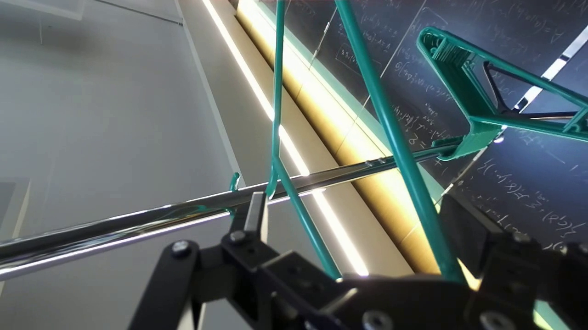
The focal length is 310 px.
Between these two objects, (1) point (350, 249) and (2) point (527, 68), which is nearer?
(2) point (527, 68)

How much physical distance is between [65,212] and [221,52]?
302.8 centimetres

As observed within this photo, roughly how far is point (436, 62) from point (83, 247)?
76.2cm

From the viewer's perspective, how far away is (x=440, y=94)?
2.111m

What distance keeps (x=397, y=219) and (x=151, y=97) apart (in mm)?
2327

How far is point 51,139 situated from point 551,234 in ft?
9.514

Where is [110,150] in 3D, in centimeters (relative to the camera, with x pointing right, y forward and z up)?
(-122.4, 215.3, 10.0)

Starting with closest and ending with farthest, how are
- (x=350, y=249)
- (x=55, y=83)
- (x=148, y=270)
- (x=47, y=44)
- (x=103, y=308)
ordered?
(x=103, y=308)
(x=148, y=270)
(x=350, y=249)
(x=55, y=83)
(x=47, y=44)

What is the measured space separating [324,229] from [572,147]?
1.404 meters

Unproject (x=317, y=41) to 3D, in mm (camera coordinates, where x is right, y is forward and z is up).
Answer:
(304, 3430, 1342)

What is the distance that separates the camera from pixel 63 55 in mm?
2783

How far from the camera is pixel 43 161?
1.871m

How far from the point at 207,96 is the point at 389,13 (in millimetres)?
1814

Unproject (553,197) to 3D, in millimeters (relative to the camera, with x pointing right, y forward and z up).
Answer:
(1296, 1544, -163)

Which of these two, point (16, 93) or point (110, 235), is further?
point (16, 93)

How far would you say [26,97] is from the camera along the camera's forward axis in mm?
2219

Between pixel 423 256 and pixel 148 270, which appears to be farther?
pixel 423 256

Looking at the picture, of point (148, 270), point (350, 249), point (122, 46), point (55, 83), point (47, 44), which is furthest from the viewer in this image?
point (122, 46)

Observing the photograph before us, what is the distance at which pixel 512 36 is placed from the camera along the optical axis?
5.753 ft

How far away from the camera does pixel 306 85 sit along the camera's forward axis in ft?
11.707

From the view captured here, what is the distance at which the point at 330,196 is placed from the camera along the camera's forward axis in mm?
2518

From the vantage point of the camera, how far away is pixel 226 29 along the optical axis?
4811 millimetres

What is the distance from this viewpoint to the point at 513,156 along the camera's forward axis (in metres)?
1.700
